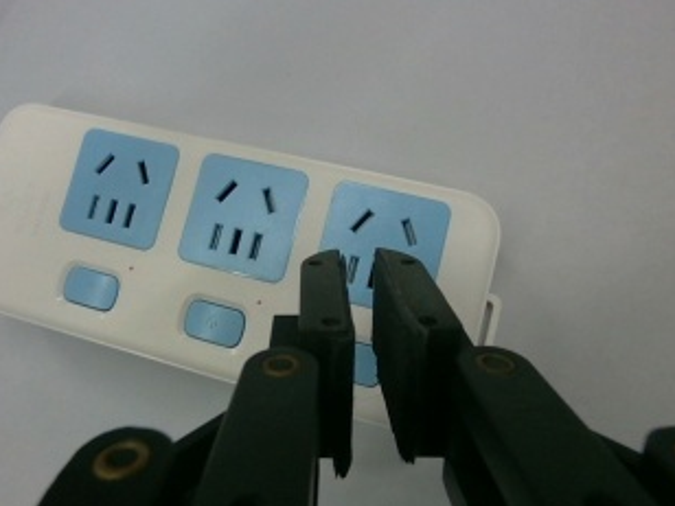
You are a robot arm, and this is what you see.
Q1. I'd like the distance from the camera to the point at x=79, y=44. Roughly is fine. Spell it out.
A1. eight inches

Q2. Can you estimate how far the point at x=492, y=55 is from the point at x=575, y=384? Roughly is fine. Spell it out.
A2. five inches

Q3. For this image, determine the depth of the point at x=492, y=55. Roughly is fine. Spell it out.
A3. seven inches

